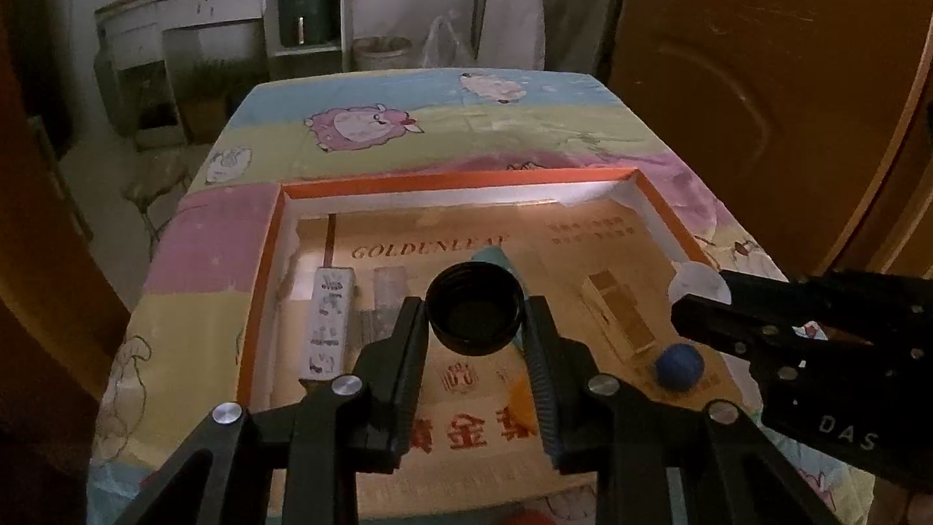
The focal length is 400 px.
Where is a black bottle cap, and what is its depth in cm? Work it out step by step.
Pixel: (475, 308)
Edges: (465, 261), (488, 354)
Span in the image = √((488 - 465)² + (354 - 261)²) = 96 px
Actual span ≈ 3.1 cm
Distance from the camera = focal length × actual span / span in the image = 400 × 3.1 / 96 = 12.9 cm
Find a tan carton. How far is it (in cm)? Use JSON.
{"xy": [619, 315], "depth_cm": 22.6}
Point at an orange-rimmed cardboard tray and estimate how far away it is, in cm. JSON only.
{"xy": [454, 180], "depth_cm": 30.7}
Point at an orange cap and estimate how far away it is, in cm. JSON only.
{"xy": [520, 394], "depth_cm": 19.1}
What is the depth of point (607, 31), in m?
1.134
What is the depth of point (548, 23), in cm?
157.7
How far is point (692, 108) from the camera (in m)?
0.763
